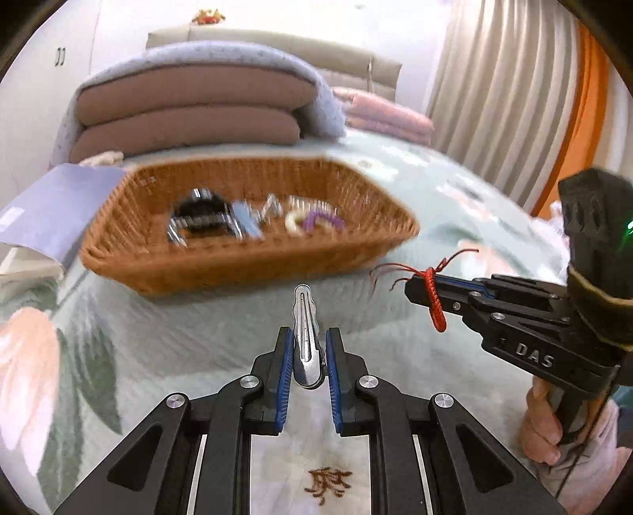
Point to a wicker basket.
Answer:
(356, 254)

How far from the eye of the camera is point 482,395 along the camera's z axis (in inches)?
6.14

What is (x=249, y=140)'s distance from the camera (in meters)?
0.535

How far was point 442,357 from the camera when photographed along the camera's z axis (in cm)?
18.3

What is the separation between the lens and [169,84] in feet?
1.168

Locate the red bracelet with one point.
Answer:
(435,305)

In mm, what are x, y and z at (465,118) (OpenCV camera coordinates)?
(1251, -1242, 1409)

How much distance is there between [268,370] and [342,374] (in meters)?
0.027

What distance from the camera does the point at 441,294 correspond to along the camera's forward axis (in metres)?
0.133

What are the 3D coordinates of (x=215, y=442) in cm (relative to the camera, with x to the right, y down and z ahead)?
(-2.5, 4.4, 4.8)

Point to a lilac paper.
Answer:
[52,210]

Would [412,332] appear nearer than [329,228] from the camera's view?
Yes

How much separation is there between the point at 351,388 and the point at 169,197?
11.19 inches

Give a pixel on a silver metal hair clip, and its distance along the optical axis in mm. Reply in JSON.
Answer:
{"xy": [305, 337], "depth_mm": 112}

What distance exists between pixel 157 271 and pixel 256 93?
1.829 feet

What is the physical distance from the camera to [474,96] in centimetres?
122.9

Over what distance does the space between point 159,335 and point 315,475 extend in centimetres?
14.4

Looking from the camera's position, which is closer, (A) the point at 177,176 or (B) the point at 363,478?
(B) the point at 363,478

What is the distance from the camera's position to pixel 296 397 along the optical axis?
0.472 feet

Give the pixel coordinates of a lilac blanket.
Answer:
[198, 54]

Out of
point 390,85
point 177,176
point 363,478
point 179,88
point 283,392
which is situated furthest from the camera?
point 390,85

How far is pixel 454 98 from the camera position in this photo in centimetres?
142.9
